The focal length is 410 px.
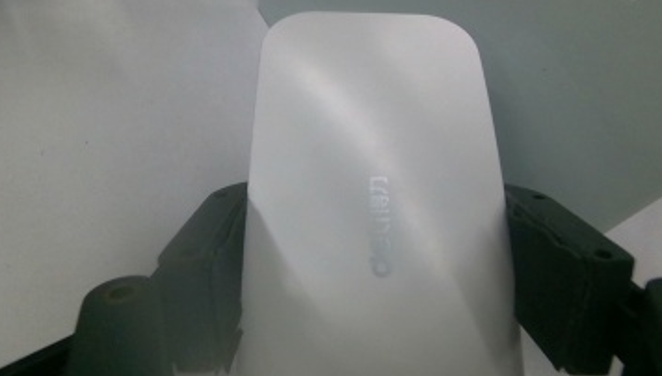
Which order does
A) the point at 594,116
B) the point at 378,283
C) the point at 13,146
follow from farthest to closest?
the point at 13,146 → the point at 594,116 → the point at 378,283

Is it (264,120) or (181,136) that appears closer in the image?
(264,120)

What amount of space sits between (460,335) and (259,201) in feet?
0.16

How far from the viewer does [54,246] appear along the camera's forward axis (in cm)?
16.7

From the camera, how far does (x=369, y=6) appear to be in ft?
0.57

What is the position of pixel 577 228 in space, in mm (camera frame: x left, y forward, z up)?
(-47, 76, -8)

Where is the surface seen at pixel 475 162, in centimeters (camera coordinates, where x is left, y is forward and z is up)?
(-3.2, 9.0, 0.6)

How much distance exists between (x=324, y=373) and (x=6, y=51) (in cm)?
24.8

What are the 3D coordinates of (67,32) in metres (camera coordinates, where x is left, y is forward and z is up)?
(0.148, 0.228, 0.088)

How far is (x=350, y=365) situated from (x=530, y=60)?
0.10 m

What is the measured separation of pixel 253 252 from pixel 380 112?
0.135 ft

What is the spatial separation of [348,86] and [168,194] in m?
0.12

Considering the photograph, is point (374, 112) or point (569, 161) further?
point (569, 161)

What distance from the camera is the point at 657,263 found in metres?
0.18

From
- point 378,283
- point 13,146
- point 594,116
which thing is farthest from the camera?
point 13,146

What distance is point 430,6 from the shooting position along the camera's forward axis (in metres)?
0.15

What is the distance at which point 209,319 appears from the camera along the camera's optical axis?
0.07m

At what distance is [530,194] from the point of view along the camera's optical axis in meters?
0.09

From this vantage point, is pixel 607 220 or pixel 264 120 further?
pixel 607 220

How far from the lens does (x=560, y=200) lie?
12.2cm

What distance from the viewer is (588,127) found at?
0.11 meters

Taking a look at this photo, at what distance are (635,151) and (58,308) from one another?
7.87 inches

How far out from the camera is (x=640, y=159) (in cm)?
10.3
